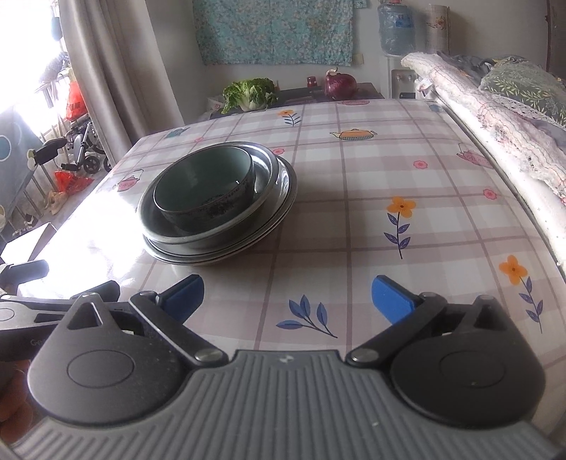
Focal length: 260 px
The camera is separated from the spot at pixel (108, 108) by 1.280 m.
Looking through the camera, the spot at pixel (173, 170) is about 0.298 m away.
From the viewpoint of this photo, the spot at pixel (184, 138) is 0.572 m away.
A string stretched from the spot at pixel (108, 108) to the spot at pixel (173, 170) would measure 1.513 m.
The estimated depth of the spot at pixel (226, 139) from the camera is 0.508 m.
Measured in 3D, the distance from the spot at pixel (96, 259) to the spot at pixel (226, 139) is 0.334 m.
